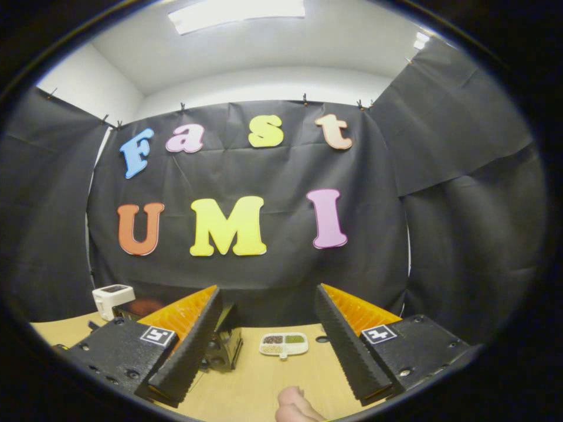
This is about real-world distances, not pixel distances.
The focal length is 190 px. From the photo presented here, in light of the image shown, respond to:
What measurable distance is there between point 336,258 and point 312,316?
340mm

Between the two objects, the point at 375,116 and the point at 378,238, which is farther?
the point at 375,116

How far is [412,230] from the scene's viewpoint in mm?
782

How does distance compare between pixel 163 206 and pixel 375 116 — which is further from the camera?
pixel 375 116

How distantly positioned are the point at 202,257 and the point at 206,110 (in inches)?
37.60

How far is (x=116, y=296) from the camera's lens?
435mm

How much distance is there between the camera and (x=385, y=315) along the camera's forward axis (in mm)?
88

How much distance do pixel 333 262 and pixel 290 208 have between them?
13.82 inches

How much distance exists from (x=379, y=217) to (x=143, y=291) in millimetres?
1261

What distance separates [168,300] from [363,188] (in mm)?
1153

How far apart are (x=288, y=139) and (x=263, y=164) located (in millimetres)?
223

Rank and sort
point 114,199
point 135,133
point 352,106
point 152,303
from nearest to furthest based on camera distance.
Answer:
point 152,303
point 114,199
point 135,133
point 352,106

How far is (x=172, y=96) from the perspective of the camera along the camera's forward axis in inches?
52.94

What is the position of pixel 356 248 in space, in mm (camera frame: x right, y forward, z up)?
(363, 841, -203)

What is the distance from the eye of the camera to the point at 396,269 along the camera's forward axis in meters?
0.804

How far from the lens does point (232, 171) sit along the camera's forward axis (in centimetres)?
88.1

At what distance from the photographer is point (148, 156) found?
823 mm

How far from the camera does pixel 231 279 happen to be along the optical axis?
2.470ft

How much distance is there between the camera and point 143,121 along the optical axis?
84.9 cm

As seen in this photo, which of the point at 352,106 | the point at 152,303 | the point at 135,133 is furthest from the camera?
the point at 352,106

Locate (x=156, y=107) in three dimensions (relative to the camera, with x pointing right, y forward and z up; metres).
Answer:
(-1.230, 1.308, 1.215)

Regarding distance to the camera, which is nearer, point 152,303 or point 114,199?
point 152,303

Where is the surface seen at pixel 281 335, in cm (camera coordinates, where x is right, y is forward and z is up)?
(1.2, 55.0, -51.8)
